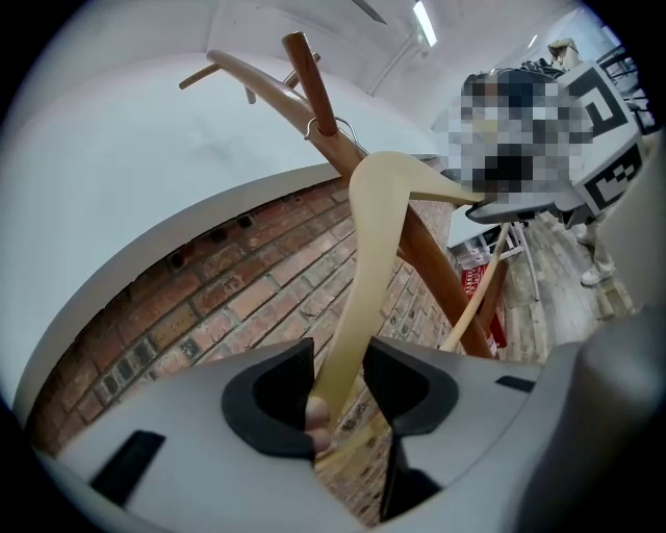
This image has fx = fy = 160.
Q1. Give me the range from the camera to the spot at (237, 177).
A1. 0.248 m

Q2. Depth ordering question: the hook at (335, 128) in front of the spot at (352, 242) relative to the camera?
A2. Yes

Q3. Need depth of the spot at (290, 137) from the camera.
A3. 0.362 m

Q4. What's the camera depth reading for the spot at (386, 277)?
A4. 0.094 m

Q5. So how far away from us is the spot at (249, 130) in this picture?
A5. 0.301 m

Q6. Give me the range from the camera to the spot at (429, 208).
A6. 1.035 m

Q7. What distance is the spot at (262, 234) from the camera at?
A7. 0.385 m

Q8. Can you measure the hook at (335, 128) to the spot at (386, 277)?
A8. 0.150 m

